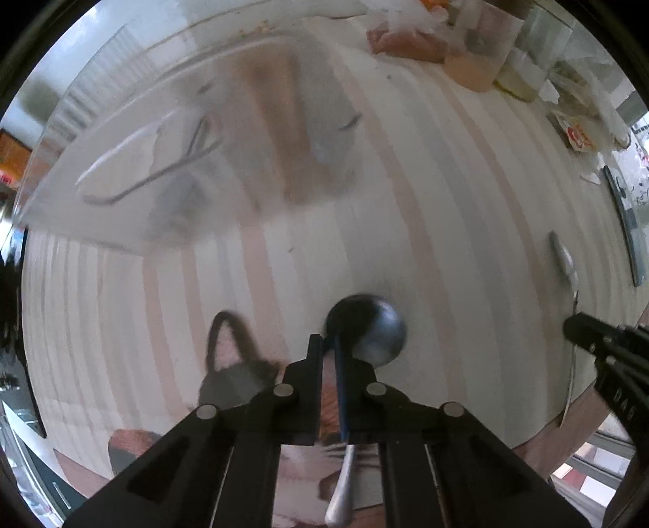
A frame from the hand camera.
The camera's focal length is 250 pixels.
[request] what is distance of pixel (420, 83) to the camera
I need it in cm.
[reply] Close to 16.6 centimeters.
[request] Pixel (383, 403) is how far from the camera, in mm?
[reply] Approximately 77 millimeters.
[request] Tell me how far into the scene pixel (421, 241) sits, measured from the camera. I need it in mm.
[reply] Around 146 millimeters.
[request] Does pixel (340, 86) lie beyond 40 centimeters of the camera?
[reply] No
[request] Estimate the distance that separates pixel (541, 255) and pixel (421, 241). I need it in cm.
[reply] About 10.8 centimeters apart.
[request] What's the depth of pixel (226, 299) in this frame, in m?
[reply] 0.144 meters or so.
